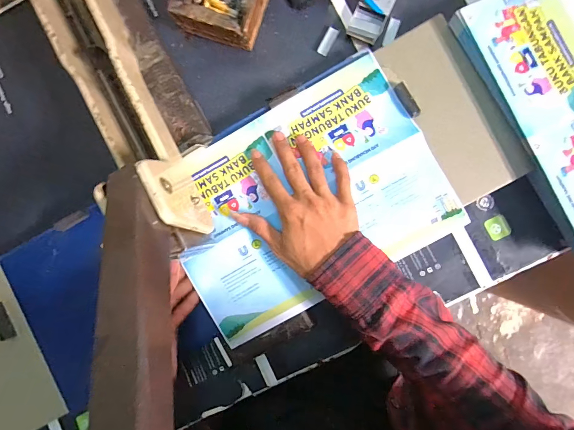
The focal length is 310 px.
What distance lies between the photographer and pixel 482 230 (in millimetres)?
369

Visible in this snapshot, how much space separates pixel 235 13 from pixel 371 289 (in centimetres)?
34.8

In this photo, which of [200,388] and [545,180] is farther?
[200,388]

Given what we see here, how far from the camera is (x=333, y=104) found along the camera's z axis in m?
0.35

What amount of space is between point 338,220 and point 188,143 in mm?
196

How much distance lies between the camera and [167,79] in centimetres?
37.5

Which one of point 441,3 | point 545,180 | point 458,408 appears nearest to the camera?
point 458,408

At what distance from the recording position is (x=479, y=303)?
3.643 feet

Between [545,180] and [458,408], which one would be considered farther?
[545,180]

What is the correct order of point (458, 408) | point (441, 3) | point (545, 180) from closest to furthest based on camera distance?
point (458, 408) < point (545, 180) < point (441, 3)

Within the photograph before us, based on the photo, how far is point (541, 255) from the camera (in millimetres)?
353

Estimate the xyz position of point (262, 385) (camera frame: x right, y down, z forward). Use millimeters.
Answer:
(-30, 209, 381)

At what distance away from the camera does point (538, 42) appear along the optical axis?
0.33 m

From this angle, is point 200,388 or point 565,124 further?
point 200,388

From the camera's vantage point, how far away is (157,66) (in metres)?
0.38

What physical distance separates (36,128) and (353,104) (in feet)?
1.36

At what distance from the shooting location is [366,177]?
13.70 inches

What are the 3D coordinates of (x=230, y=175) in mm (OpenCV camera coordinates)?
(-66, -47, 363)

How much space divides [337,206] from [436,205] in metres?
0.11

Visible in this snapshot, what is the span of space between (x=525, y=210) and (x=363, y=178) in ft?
0.61

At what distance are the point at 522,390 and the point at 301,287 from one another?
220 millimetres

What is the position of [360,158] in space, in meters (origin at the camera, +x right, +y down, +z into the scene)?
(0.082, -0.064, 0.346)

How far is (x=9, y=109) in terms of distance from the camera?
0.42 meters
